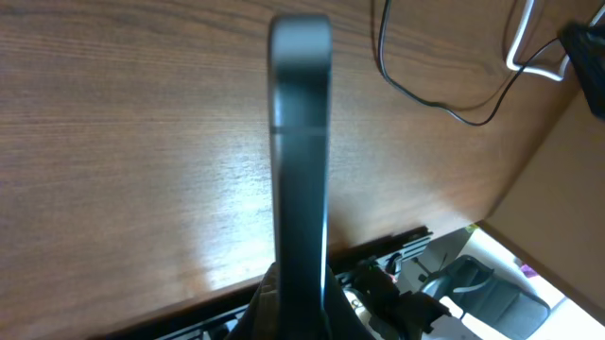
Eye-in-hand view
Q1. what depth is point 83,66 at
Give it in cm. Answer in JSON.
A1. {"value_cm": 18.7}

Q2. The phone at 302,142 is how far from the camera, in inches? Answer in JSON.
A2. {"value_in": 2.0}

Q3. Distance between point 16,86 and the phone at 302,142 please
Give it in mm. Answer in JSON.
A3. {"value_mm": 212}

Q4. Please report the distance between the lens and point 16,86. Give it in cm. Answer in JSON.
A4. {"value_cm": 17.6}

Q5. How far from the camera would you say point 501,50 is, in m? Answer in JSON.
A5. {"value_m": 0.420}

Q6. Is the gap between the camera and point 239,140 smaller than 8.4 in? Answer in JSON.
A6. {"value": false}

